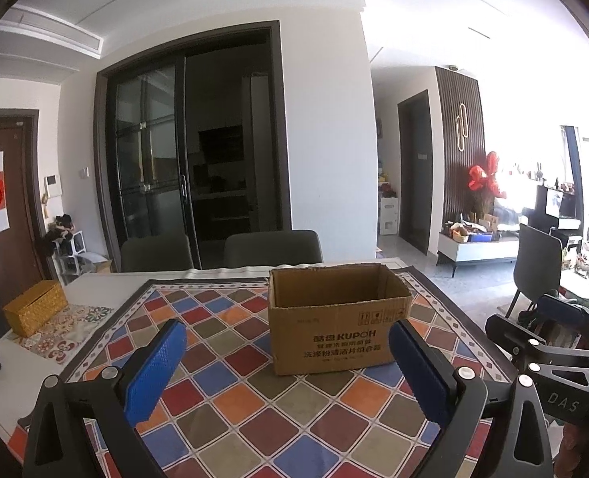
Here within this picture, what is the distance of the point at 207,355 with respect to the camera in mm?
438

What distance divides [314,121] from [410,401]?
151.2 cm

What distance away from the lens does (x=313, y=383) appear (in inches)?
14.54

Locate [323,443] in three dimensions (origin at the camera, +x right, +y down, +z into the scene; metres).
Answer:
(0.043, 0.279, 0.250)

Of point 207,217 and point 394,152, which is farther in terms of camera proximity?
point 394,152

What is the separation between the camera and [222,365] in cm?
41.2

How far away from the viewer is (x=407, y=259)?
2727mm

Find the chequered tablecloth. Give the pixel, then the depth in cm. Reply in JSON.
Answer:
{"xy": [251, 411], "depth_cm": 31.0}

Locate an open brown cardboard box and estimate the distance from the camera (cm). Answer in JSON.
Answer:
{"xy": [335, 319], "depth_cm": 35.0}

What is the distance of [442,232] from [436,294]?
2.14 meters

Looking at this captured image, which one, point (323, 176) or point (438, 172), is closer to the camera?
point (323, 176)

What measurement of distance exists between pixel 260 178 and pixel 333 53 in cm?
104.5

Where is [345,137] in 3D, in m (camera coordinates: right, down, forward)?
(0.332, -0.654, 1.468)

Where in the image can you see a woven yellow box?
[35, 307]

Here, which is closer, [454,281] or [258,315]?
[258,315]

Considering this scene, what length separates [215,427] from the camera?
0.897ft

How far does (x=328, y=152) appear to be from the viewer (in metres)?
1.49

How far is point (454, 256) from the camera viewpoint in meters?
2.12

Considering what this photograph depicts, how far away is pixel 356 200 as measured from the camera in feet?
5.21

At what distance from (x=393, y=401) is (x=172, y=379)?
0.39 metres
